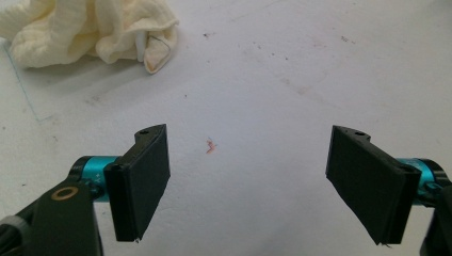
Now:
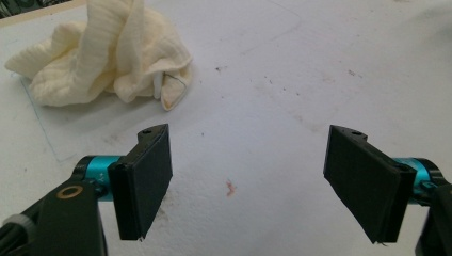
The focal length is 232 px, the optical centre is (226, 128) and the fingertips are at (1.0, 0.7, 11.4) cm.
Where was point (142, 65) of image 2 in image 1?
[123, 23]
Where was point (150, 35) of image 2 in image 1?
out of view
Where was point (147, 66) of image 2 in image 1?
[128, 25]
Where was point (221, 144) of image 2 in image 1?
[204, 105]
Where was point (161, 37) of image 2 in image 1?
out of view
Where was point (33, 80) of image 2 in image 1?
[13, 41]
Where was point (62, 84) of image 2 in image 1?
[40, 43]
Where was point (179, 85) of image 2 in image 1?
[163, 47]
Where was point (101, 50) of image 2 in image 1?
[78, 5]
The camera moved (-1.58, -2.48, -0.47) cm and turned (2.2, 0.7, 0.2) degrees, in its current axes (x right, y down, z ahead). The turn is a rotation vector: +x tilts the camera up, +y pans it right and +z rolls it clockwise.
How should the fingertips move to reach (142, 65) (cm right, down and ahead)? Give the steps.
Match in image 1: (123, 23)
Lens distortion: small
Without the rotation = (123, 23) rotated by (-2.2, -0.7, -0.2) degrees = (121, 33)
Shift in y = 33 - 65 = -32 px
Pixels from centre = 33 - 128 = -95 px
Depth = (focal length × move down - pixels from centre × move ahead) / shift = (232 × (-2.48) - (-95) × (-0.47)) / (-32) = (-575.36 - 44.65) / (-32) = -620.01 / (-32) = 19.4 cm
Right of the camera = (x - centre x) × depth / focal length = (142 - 226) × 19.4 / 232 = -7.0 cm
Down from the camera = (y - centre y) × depth / focal length = (65 - 128) × 19.4 / 232 = -5.3 cm
From the fingertips = (right, down, depth) - fingertips = (-7.0, -5.3, 19.4) - (1.0, 0.7, 11.4) = (-8.0, -6.0, 8.0) cm
If I closed now, would that point be between the fingertips? no
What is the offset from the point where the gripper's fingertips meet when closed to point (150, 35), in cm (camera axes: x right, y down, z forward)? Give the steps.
Match in image 1: out of view, so can't triangulate
Depth ≈ 20.4 cm
Right of the camera = (x - centre x) × depth / focal length = (150 - 226) × 20.4 / 232 = -6.7 cm
Down from the camera = (y - centre y) × depth / focal length = (35 - 128) × 20.4 / 232 = -8.2 cm
From the fingertips = (right, down, depth) - fingertips = (-6.7, -8.2, 20.4) - (1.0, 0.7, 11.4) = (-7.7, -8.9, 9.0) cm
If I closed now, would that point be between the fingertips? no
